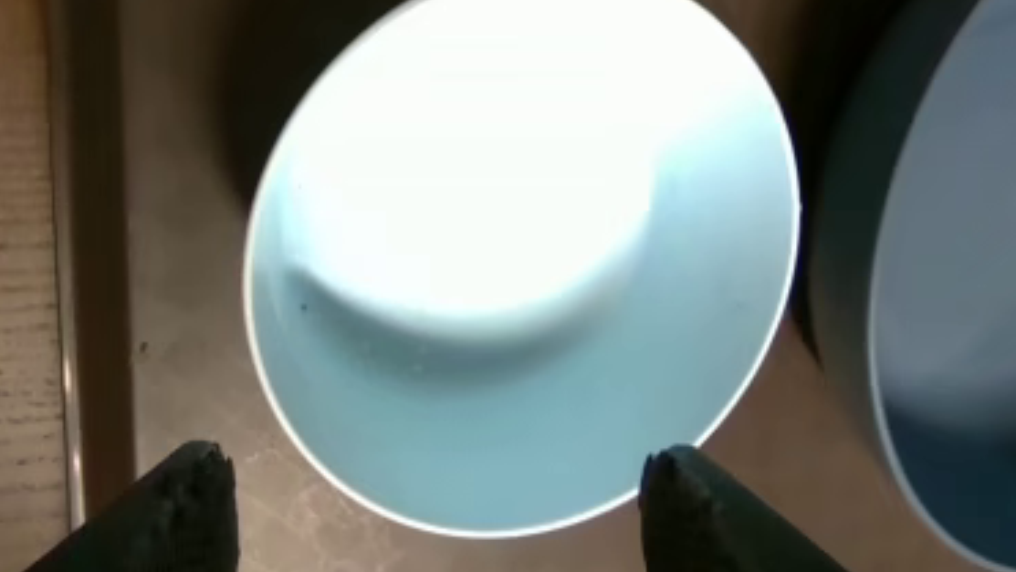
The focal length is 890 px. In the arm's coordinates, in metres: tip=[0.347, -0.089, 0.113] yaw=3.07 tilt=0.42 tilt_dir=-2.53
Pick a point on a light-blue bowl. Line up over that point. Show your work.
Light-blue bowl: pixel (524, 223)
Where the gripper would land: (281, 251)
Offset right in the picture ≈ 0.064 m
Offset up in the picture ≈ -0.002 m
Picture right, in the arm's axes = (cos(yaw), sin(yaw)) = (cos(3.07), sin(3.07)) = (-0.997, 0.072)
Picture up, in the arm's axes = (-sin(yaw), cos(yaw)) = (-0.072, -0.997)
Move = offset right * picture right + offset up * picture up = 0.064 * (-0.997, 0.072) + (-0.002) * (-0.072, -0.997) = (-0.064, 0.007) m
Target = tip + move = (0.347, -0.089) + (-0.064, 0.007) = (0.283, -0.082) m
Length of the move = sqrt((-0.064)^2 + 0.007^2) = 0.064 m
Lined up before moving (within 0.02 m)? 0.064 >= 0.02, so no
